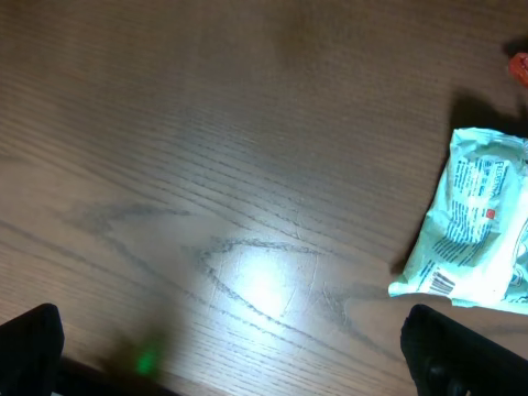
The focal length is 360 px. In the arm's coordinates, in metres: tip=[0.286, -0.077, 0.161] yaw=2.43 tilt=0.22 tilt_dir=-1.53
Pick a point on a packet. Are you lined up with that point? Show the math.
Packet: at (506, 176)
Spot straight below the gripper: (264, 176)
Error right in the image ≈ 0.135 m
Error up in the image ≈ 0.017 m
Image right, in the arm's axes = (cos(yaw), sin(yaw)) = (cos(2.43), sin(2.43)) = (-0.757, 0.653)
Image up, in the arm's axes = (-sin(yaw), cos(yaw)) = (-0.653, -0.757)
Move = error right × image right + error up × image up = 0.135 × (-0.757, 0.653) + 0.017 × (-0.653, -0.757) = (-0.113, 0.075) m
New position = tip + move = (0.286, -0.077) + (-0.113, 0.075) = (0.173, -0.002) m
Distance to move = √((-0.113)² + 0.075²) = 0.136 m
Lined up (within 0.02 m)? 0.136 ≥ 0.02, so no
